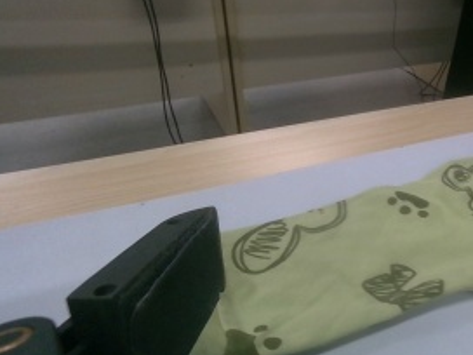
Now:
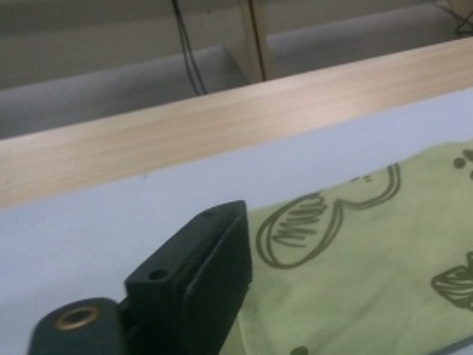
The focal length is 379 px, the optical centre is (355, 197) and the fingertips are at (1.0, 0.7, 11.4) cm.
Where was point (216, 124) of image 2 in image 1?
[199, 166]
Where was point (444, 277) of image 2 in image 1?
[372, 281]
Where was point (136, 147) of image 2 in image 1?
[128, 181]
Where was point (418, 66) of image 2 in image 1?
[371, 126]
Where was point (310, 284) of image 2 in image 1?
[272, 284]
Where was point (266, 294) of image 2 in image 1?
[237, 290]
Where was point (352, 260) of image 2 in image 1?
[305, 268]
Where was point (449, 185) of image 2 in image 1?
[383, 217]
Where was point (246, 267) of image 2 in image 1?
[218, 272]
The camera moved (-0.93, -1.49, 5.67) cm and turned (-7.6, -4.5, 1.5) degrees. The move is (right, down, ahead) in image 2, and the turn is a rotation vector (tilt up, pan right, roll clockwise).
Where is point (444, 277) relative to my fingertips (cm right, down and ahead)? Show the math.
In image 1: (372, 281)
Lens distortion: small
Without the rotation = (372, 281) rotated by (7.6, 4.5, -1.5) degrees = (403, 229)
Disparity in y = 229 - 277 = -48 px
Pixels from centre = 229 - 197 = 32 px
Depth = (focal length * move down - pixels from centre * move ahead) / disparity = (379 * (-1.49) - 32 * 5.67) / (-48) = (-564.71 - 181.44) / (-48) = -746.15 / (-48) = 15.5 cm
Right of the camera = (x - centre x) * depth / focal length = (444 - 355) * 15.5 / 379 = 3.6 cm
Down from the camera = (y - centre y) * depth / focal length = (277 - 197) * 15.5 / 379 = 3.3 cm
Offset = (right, down, depth) - fingertips = (3.6, 3.3, 15.5) - (1.0, 0.7, 11.4) = (2.6, 2.6, 4.1) cm
Between the fingers? no
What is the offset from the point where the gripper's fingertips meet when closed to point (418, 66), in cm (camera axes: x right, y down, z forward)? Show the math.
In image 1: (371, 126)
Lens distortion: small
Without the rotation = (371, 126) rotated by (7.6, 4.5, -1.5) degrees = (399, 71)
Disparity in x = 399 - 418 = -19 px
Pixels from centre = 399 - 355 = 44 px
Depth = (focal length * move right - pixels from centre * move ahead) / disparity = (379 * (-0.93) - 44 * 5.67) / (-19) = (-352.47 - 249.48) / (-19) = -601.95 / (-19) = 31.7 cm
Right of the camera = (x - centre x) * depth / focal length = (418 - 355) * 31.7 / 379 = 5.3 cm
Down from the camera = (y - centre y) * depth / focal length = (66 - 197) * 31.7 / 379 = -11.0 cm
Offset = (right, down, depth) - fingertips = (5.3, -11.0, 31.7) - (1.0, 0.7, 11.4) = (4.3, -11.7, 20.3) cm
Between the fingers? no
